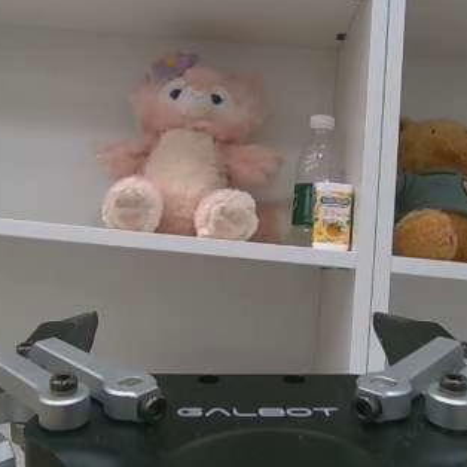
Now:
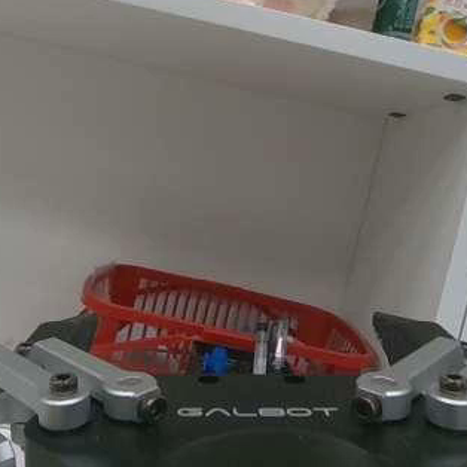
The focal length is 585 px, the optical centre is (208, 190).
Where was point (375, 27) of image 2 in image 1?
[293, 221]
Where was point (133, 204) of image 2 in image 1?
[150, 352]
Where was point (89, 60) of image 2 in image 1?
[109, 254]
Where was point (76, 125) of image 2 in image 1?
[104, 301]
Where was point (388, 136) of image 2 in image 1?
[324, 280]
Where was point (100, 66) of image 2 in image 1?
[116, 257]
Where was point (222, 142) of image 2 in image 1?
[208, 299]
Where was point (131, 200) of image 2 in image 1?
[149, 349]
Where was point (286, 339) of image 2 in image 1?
hidden
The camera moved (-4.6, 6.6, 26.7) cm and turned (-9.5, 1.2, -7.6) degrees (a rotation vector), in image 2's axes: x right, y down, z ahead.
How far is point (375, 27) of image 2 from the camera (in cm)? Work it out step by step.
Same point in image 1: (293, 221)
Lens distortion: small
Without the rotation = (293, 221) rotated by (9.5, -1.2, 7.6) degrees = (282, 134)
Shift in y = 134 - 27 = 107 px
Pixels from centre = 134 - 190 = -56 px
Depth = (focal length * move down - pixels from centre * move ahead) / shift = (585 * 6.6 - (-56) * 26.7) / 107 = (3861 - (-1495.2)) / 107 = 5356.2 / 107 = 50.1 cm
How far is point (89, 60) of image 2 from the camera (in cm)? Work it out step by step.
Same point in image 1: (109, 254)
Lens distortion: small
Without the rotation = (109, 254) rotated by (9.5, -1.2, 7.6) degrees = (95, 143)
Shift in y = 143 - 60 = 83 px
Pixels from centre = 143 - 190 = -47 px
Depth = (focal length * move down - pixels from centre * move ahead) / shift = (585 * 6.6 - (-47) * 26.7) / 83 = (3861 - (-1254.9)) / 83 = 5115.9 / 83 = 61.6 cm
